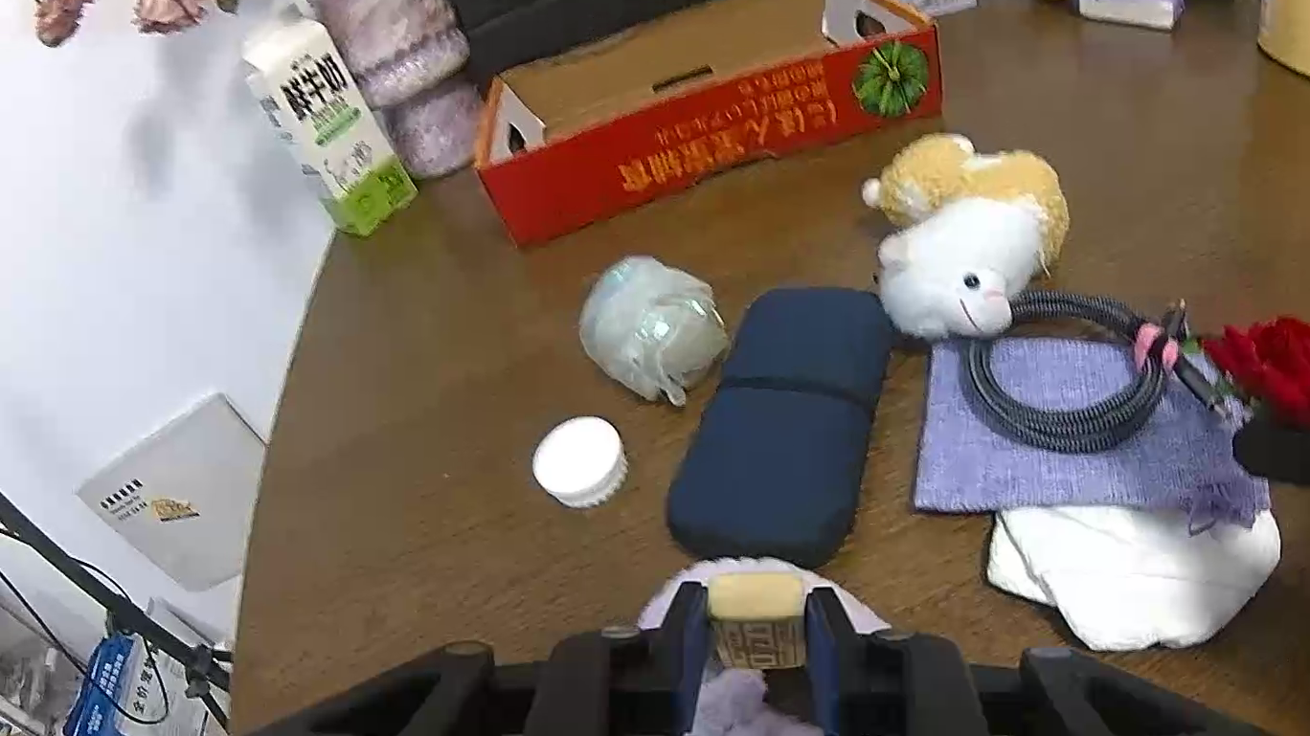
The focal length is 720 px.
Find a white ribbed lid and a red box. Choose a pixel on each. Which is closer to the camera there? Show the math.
White ribbed lid: at (578, 464), depth ≈ 31.2 cm
Red box: at (807, 58), depth ≈ 43.1 cm
Compare the depths: 31.2 < 43.1
Answer: white ribbed lid
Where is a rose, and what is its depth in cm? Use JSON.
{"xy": [1286, 365], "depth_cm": 16.3}
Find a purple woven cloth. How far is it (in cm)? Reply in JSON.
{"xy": [1174, 464], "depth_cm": 24.5}
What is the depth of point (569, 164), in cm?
44.2
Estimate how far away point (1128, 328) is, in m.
0.287
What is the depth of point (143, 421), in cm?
78.9
